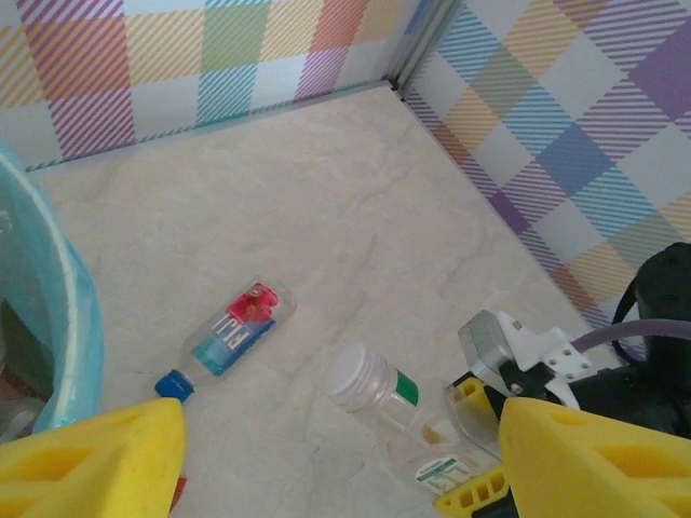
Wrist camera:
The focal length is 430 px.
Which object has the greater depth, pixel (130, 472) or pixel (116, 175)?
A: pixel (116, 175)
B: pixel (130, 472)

A

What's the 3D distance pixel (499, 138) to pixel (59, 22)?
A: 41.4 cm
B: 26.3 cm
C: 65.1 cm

C

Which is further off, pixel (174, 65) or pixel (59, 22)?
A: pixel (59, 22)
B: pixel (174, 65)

B

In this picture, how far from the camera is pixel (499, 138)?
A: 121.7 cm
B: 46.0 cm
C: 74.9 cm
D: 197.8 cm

C

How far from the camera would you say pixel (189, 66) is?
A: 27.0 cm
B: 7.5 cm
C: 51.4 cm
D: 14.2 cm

C

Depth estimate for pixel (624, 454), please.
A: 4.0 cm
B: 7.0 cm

B

